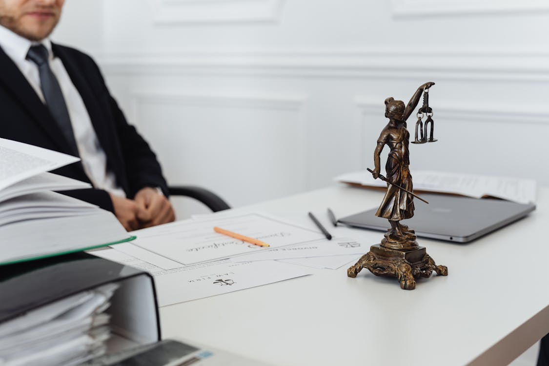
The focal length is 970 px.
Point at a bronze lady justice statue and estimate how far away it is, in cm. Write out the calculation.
Location: (398, 204)
Edges: (398, 100), (401, 286)
Size in pixels = √((401 - 398)² + (286 - 100)²) = 186 px
Actual size ≈ 19.8 cm
Distance from the camera = focal length × actual size / size in pixels = 970 × 19.8 / 186 = 103.3 cm
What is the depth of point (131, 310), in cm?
86.3
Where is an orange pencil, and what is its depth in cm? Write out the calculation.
Location: (240, 237)
Edges: (213, 228), (270, 246)
Size in pixels = √((270 - 213)² + (246 - 228)²) = 60 px
Actual size ≈ 7.3 cm
Distance from the camera = focal length × actual size / size in pixels = 970 × 7.3 / 60 = 118.0 cm
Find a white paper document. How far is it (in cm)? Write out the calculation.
Location: (207, 276)
Edges: (92, 252), (310, 273)
Size in pixels = √((310 - 92)² + (273 - 252)²) = 219 px
Actual size ≈ 23.6 cm
Distance from the camera = focal length × actual size / size in pixels = 970 × 23.6 / 219 = 104.5 cm
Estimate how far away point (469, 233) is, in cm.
117.9
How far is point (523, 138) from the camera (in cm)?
181.2
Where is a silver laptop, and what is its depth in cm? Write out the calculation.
Location: (449, 217)
Edges: (339, 222), (535, 207)
Size in pixels = √((535 - 339)² + (222 - 207)²) = 197 px
Actual size ≈ 25.9 cm
Distance from the camera = focal length × actual size / size in pixels = 970 × 25.9 / 197 = 127.5 cm
